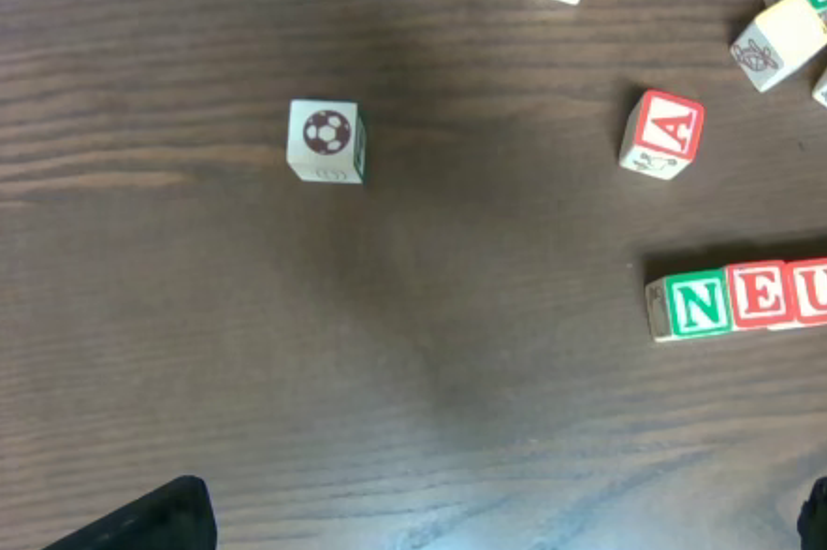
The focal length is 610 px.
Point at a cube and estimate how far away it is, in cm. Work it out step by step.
Pixel: (786, 34)
Edge pixels: (759, 14), (798, 67)
Apparent size = sqrt((798 - 759)^2 + (67 - 14)^2) = 66 px
Physical size ≈ 3.2 cm
Distance from the camera = focal length * physical size / apparent size = 610 * 3.2 / 66 = 29.6 cm
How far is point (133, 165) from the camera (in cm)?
30.0
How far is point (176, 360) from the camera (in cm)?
29.1
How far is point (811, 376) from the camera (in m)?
0.316
